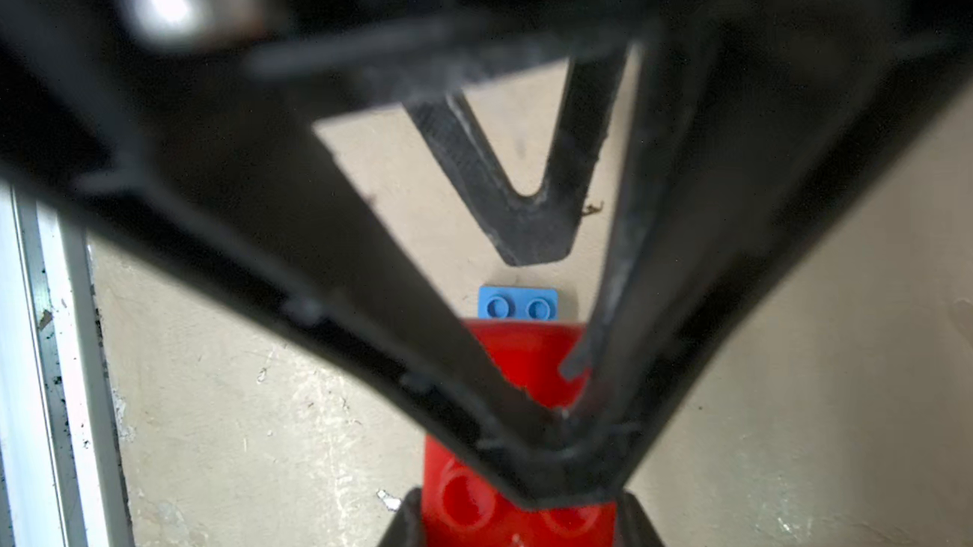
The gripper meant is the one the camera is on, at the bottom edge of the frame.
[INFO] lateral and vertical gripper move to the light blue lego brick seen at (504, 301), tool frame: left 0.8 centimetres, down 2.6 centimetres
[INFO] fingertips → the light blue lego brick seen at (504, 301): 12.1 centimetres
